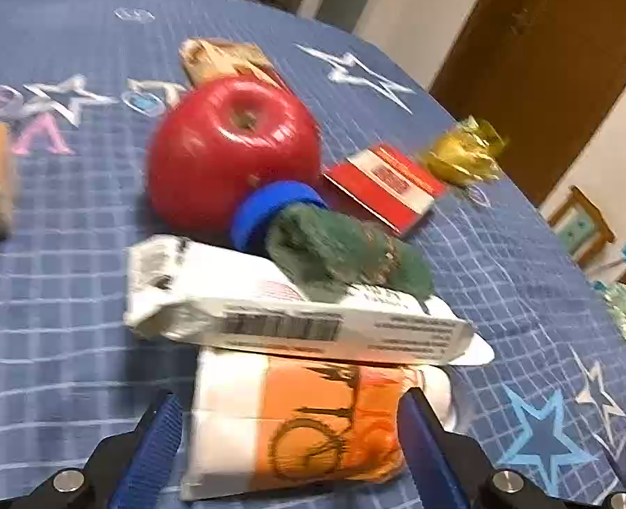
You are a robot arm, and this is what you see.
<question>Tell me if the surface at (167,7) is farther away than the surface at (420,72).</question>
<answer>no</answer>
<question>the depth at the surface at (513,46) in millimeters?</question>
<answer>1698 mm</answer>
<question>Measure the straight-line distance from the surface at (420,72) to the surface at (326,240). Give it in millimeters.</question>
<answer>2148 mm</answer>
